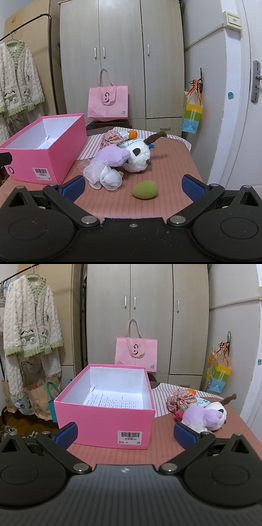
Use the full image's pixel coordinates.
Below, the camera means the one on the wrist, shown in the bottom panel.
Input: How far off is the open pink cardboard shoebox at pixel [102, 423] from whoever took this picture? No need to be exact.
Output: ~29 cm
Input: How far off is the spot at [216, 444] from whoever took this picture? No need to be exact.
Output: ~8 cm
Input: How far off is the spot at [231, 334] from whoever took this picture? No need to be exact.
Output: ~81 cm
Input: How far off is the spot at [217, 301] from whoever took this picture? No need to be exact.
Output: ~92 cm
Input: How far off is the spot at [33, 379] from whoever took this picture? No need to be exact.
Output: ~132 cm
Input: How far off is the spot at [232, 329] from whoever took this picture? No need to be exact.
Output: ~78 cm
